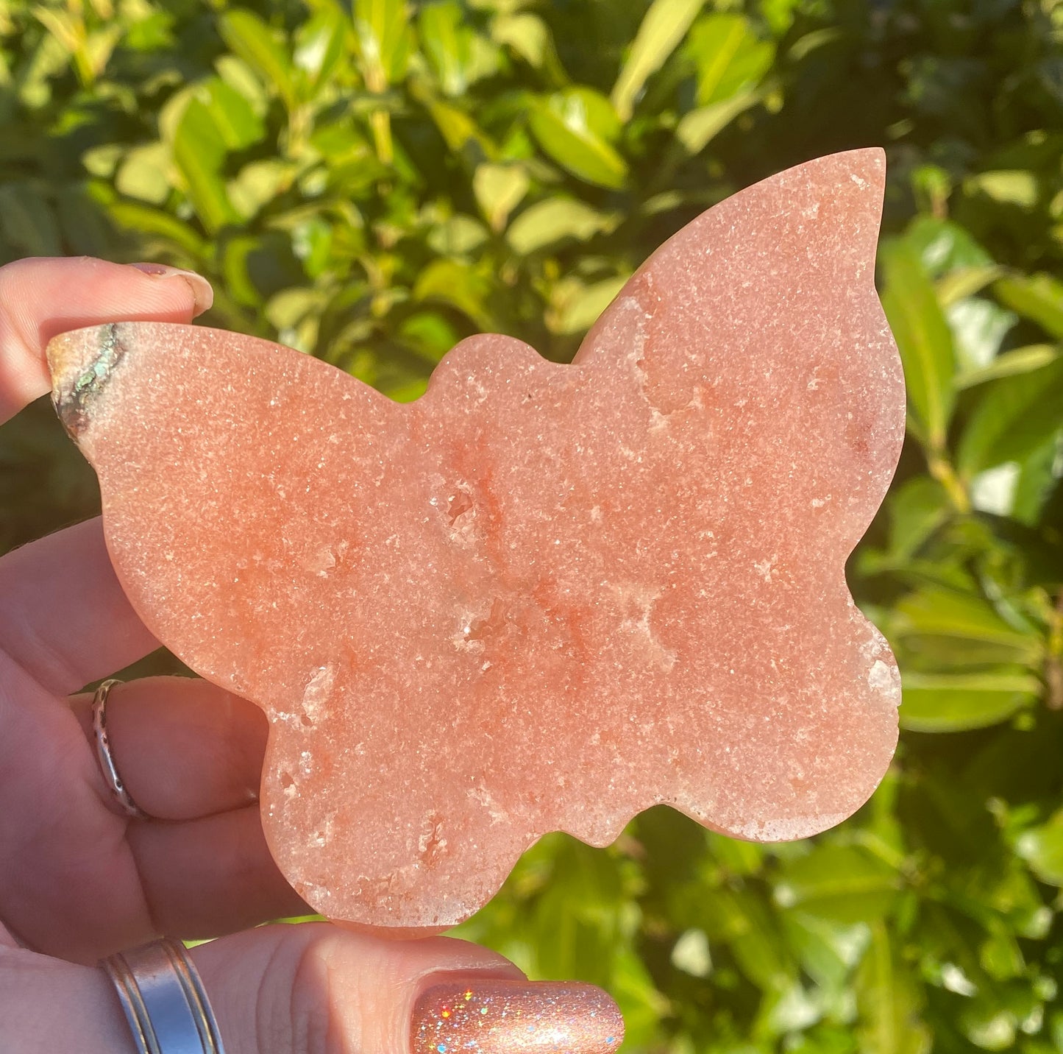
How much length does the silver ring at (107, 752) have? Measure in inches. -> About 0.7 inches
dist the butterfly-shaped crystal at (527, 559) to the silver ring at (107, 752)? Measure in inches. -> About 2.8 inches
